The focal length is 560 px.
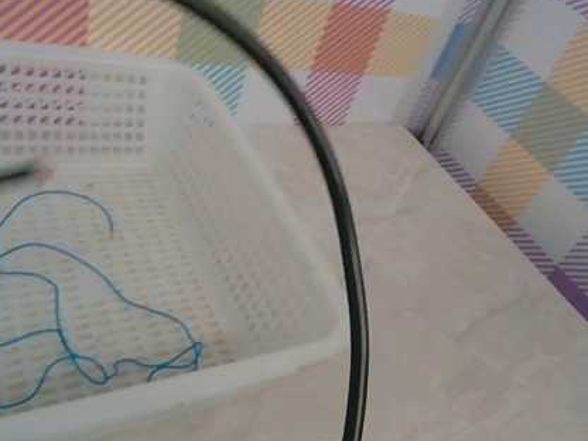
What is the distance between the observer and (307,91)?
72.2 centimetres

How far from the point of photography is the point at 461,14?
2.499 ft

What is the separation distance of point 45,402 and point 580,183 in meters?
0.648

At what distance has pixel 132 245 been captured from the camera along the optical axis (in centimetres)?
48.8

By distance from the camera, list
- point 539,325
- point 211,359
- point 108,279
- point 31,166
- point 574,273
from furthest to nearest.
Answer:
point 574,273 > point 539,325 > point 31,166 > point 108,279 > point 211,359

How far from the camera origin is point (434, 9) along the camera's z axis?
2.397ft

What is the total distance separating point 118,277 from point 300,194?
0.801ft

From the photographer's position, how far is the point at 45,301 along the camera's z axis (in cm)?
42.0

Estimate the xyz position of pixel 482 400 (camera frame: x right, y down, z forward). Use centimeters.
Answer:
(17.3, 16.5, 48.4)

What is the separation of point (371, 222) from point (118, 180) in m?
0.274

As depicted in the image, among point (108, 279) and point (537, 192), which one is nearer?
point (108, 279)

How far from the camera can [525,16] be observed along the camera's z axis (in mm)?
742

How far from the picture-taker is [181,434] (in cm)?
37.9

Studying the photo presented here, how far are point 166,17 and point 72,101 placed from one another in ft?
0.422

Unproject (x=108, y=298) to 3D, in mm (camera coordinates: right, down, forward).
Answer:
(-143, 61, 439)

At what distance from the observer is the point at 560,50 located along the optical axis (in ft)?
2.306

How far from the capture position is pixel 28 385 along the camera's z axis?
367 millimetres

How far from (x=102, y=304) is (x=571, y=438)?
0.429 metres

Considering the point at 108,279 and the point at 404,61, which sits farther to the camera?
the point at 404,61

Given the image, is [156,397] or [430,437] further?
[430,437]

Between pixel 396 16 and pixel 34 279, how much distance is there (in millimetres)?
521

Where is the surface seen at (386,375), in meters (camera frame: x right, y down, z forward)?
(0.081, 0.136, 0.473)

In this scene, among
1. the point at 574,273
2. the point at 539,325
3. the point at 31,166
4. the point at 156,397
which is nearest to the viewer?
the point at 156,397
